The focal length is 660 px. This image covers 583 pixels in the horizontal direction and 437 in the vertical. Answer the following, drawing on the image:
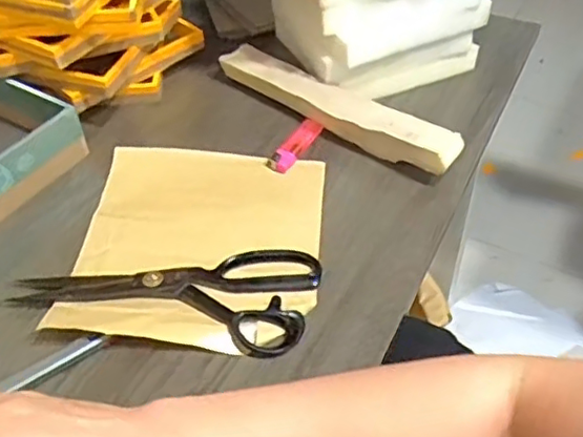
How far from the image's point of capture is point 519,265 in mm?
1469

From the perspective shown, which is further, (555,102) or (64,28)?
(555,102)

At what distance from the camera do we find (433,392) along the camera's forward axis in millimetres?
377

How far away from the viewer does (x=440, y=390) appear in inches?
14.89

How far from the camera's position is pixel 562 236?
1.598 m

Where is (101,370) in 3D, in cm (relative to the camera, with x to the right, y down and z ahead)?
(-14.0, 11.2, 48.6)

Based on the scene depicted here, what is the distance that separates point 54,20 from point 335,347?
37.8cm

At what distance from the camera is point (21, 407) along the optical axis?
1.227 ft

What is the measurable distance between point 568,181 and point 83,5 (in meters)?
1.392

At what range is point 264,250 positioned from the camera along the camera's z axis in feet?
1.829

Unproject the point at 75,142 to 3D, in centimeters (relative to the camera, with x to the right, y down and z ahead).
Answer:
(-20.9, -7.4, 63.9)

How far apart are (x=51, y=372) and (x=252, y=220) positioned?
0.206 metres

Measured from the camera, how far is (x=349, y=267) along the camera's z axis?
54.9 centimetres

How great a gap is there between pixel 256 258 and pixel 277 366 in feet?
0.327

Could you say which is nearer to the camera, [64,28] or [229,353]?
[229,353]

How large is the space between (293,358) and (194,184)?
0.204m

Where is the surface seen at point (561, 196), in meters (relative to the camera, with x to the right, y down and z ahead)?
(0.664, -0.053, 1.605)

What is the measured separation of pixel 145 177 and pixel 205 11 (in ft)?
1.106

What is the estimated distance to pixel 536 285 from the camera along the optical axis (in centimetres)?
148.3

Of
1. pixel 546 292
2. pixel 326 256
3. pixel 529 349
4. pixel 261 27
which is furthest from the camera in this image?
pixel 546 292

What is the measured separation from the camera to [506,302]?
1.376 m

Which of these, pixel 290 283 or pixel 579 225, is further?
pixel 579 225

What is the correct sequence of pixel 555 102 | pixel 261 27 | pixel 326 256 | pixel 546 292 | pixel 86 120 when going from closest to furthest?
1. pixel 326 256
2. pixel 86 120
3. pixel 261 27
4. pixel 546 292
5. pixel 555 102
